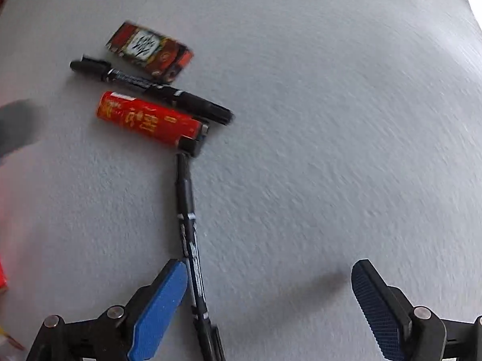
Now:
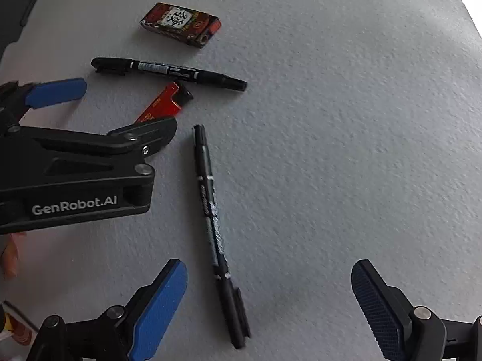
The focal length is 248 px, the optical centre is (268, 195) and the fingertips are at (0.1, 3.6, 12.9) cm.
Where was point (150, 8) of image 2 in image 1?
[117, 27]
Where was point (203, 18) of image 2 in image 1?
[171, 47]
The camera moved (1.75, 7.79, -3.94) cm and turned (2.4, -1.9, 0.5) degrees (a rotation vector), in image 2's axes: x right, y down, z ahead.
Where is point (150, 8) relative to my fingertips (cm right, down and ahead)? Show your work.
Same point in image 1: (117, 27)
Lens distortion: too large to triangulate
Estimated depth: about 17.8 cm
Right of the camera: about -12.1 cm
Down from the camera: about -19.3 cm
Offset = (right, down, depth) - fingertips = (-12.1, -19.3, 17.8) - (0.1, 3.6, 12.9) = (-12.2, -22.9, 4.9) cm
Would the fingertips close on that exact spot? no
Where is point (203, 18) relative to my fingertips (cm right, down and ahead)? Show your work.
Same point in image 1: (171, 47)
Lens distortion: too large to triangulate
Estimated depth: about 16.0 cm
Right of the camera: about -5.4 cm
Down from the camera: about -14.6 cm
Offset = (right, down, depth) - fingertips = (-5.4, -14.6, 16.0) - (0.1, 3.6, 12.9) = (-5.5, -18.2, 3.1) cm
Would the fingertips close on that exact spot? no
